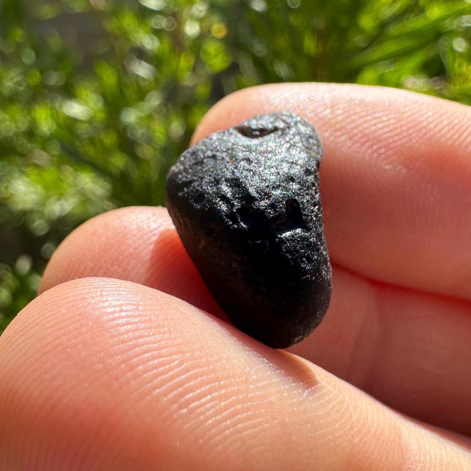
Q1. What's the z-distance of the saffordite specimen seen at x=256, y=224 from the camera? A rough figure will do.
A1. 6 centimetres or so.

Q2. What's the z-distance of the spot at pixel x=155, y=404 from the camera? A rough figure will do.
A2. 5 centimetres or so.

Q3. What's the z-distance of the spot at pixel x=89, y=263 from the camera? A rough figure will do.
A3. 7 centimetres or so.

